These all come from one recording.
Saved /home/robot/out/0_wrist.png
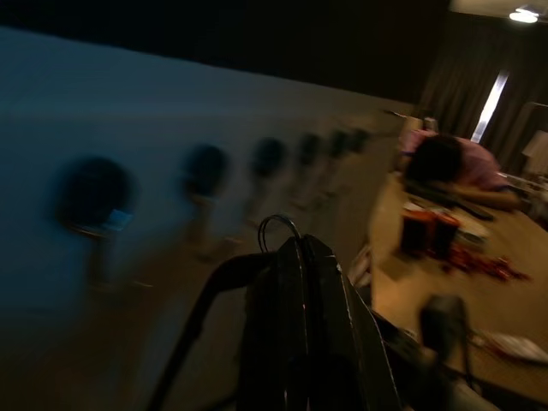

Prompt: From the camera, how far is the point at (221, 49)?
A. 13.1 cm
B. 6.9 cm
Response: A.

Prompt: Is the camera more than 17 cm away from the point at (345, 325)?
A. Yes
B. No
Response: B.

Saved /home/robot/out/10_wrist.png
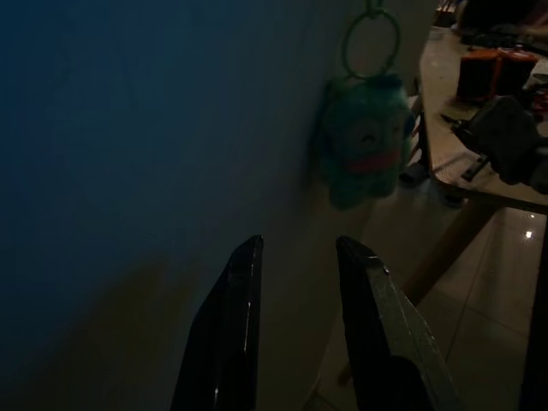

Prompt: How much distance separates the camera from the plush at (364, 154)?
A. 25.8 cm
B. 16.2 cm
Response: A.

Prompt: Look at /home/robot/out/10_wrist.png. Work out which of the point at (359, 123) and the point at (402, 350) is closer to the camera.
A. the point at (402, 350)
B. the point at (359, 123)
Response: A.

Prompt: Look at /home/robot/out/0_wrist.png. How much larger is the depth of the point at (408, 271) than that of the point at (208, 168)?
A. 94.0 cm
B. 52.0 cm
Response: B.

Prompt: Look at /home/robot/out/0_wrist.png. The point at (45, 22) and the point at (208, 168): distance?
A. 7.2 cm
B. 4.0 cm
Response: A.

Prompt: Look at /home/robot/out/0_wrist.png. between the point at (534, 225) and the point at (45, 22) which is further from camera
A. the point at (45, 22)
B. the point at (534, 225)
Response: B.

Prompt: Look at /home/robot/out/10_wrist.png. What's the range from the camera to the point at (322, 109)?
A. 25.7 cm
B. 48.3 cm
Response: A.

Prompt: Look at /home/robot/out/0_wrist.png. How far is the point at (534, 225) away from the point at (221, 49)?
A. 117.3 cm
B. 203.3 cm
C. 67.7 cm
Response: A.

